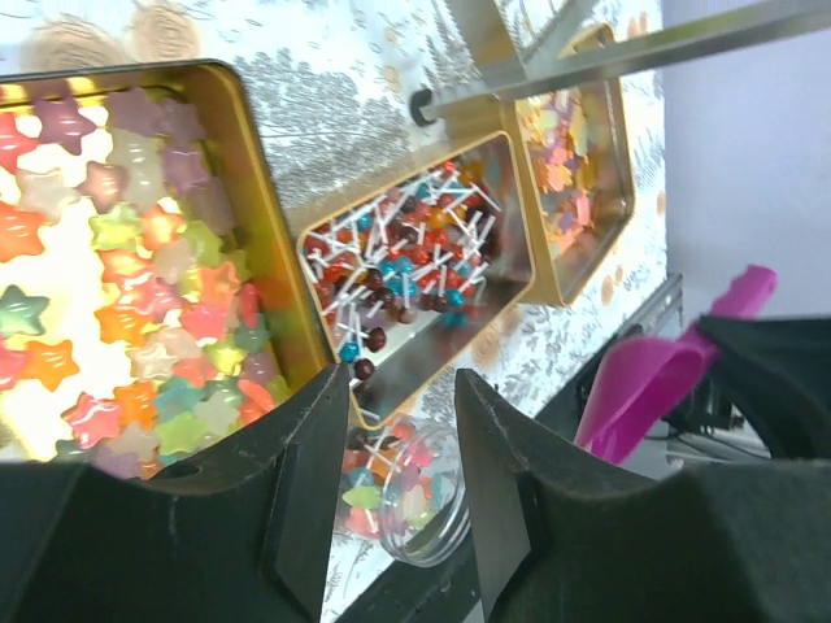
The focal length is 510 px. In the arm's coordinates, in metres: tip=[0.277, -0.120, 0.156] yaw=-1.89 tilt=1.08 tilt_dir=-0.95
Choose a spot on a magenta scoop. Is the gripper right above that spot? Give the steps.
Magenta scoop: at (647, 373)
Going straight down, the gripper lands at: (197, 338)
Gap right in the picture ~ 0.217 m
Gap up in the picture ~ -0.030 m
Picture right, in the arm's axes = (cos(yaw), sin(yaw)) = (cos(-1.89), sin(-1.89)) = (-0.314, -0.949)
Picture up, in the arm's axes = (-sin(yaw), cos(yaw)) = (0.949, -0.314)
Move = gap right * picture right + gap up * picture up = 0.217 * (-0.314, -0.949) + (-0.030) * (0.949, -0.314) = (-0.097, -0.197) m
Goal = tip + move = (0.277, -0.120) + (-0.097, -0.197) = (0.180, -0.317) m
Length of the move = sqrt((-0.097)**2 + (-0.197)**2) = 0.220 m
Lined up (within 0.02 m)? 0.220 >= 0.02, so no
